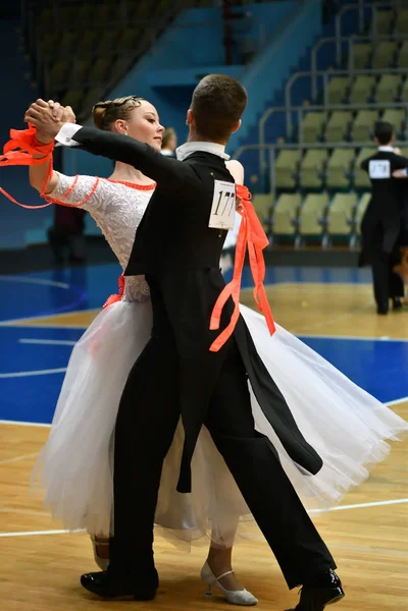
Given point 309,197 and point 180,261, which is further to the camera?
point 309,197

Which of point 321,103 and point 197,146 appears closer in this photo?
point 197,146

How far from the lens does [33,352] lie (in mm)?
9180

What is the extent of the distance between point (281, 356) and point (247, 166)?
15.6 metres

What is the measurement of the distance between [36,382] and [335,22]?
1450cm

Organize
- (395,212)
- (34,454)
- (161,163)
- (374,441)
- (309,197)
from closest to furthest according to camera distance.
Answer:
(161,163) → (374,441) → (34,454) → (395,212) → (309,197)

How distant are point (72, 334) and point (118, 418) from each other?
6654 mm

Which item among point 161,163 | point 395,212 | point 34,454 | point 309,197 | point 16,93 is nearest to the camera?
point 161,163

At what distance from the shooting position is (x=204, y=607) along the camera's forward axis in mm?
3564

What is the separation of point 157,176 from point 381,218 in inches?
333

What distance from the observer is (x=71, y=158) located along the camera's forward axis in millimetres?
20547

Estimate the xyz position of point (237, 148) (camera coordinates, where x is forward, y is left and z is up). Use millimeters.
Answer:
(19547, -579, 2754)

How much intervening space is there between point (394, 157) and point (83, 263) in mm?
7258

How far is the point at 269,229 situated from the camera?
59.2ft

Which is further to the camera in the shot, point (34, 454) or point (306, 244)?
point (306, 244)

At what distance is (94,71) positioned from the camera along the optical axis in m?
20.6

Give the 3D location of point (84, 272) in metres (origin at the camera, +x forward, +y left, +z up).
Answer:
(16.06, 1.72, 0.48)

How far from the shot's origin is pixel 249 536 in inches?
147

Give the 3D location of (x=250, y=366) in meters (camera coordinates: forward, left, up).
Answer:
(3.44, -0.14, -0.19)

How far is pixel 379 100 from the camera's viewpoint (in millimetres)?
18547

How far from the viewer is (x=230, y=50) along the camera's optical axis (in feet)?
66.6

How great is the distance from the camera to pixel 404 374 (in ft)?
26.2

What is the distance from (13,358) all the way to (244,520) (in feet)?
18.2
